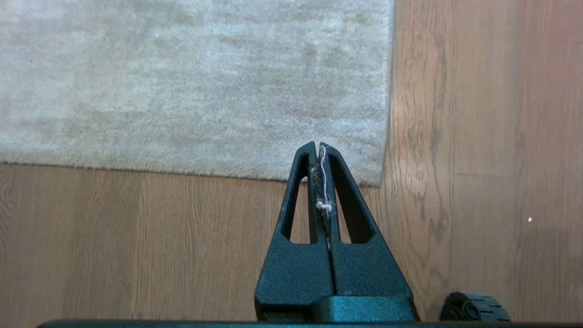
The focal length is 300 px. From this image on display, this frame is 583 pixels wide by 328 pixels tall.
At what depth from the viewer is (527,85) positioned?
632mm

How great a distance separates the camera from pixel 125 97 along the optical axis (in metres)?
0.619

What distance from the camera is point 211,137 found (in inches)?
24.06

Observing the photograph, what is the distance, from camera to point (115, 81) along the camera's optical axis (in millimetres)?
621

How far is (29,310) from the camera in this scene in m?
0.601

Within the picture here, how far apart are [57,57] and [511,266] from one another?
1.040 m

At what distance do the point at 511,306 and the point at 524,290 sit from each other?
44mm

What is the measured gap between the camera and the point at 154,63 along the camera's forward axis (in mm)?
624

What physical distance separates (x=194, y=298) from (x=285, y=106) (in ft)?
1.413

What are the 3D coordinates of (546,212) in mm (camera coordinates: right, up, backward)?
(529, -89, -612)

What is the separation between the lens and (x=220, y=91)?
619 millimetres

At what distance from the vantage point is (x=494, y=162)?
2.030 ft

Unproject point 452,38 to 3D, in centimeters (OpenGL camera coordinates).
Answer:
(34.7, 28.4, -63.8)

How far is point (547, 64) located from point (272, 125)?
608 mm

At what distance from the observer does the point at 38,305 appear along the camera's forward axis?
60.1 cm

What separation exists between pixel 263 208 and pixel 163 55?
38.5 cm

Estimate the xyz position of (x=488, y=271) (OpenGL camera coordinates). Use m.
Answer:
(0.402, -0.207, -0.602)

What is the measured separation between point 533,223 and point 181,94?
0.775 meters
